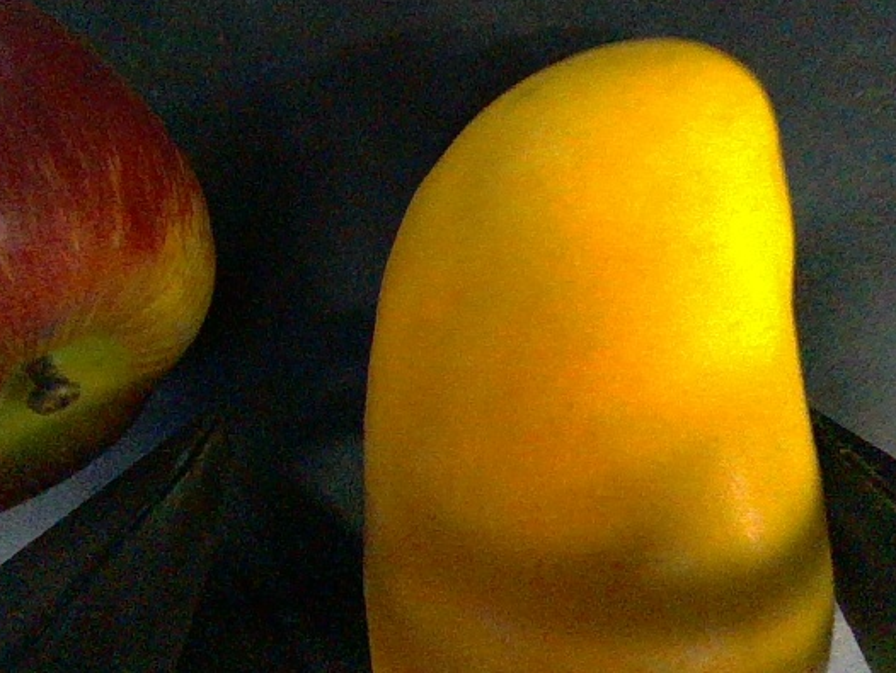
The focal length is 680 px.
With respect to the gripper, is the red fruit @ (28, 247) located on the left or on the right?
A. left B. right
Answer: A. left
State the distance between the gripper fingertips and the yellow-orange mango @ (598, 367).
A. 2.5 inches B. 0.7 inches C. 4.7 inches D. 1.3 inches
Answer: D. 1.3 inches
